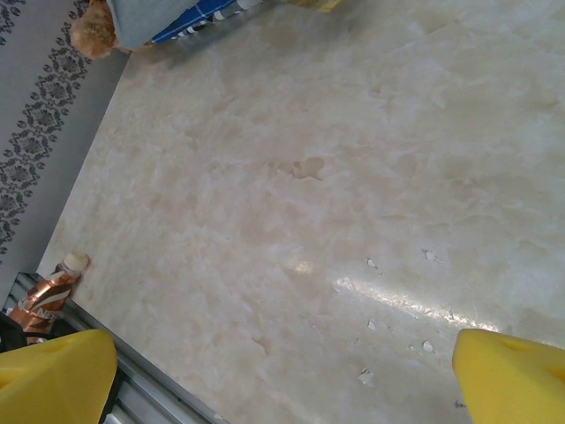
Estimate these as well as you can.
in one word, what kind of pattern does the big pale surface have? marbled
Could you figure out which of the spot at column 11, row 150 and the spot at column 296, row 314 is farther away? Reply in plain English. In terms of distance to the camera, between the spot at column 11, row 150 and the spot at column 296, row 314 the larger belongs to the spot at column 11, row 150.
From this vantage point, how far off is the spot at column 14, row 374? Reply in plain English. Measured from the camera, the spot at column 14, row 374 is 6.9 cm away.
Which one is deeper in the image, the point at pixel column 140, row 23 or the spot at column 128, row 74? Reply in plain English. Looking at the spot at column 128, row 74 and the point at pixel column 140, row 23, the one further back is the spot at column 128, row 74.
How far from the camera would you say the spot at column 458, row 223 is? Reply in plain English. From the viewpoint of this photo, the spot at column 458, row 223 is 28.7 cm away.
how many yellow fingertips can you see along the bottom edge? there are two of them.
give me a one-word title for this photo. gripper
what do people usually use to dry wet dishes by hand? a dish towel
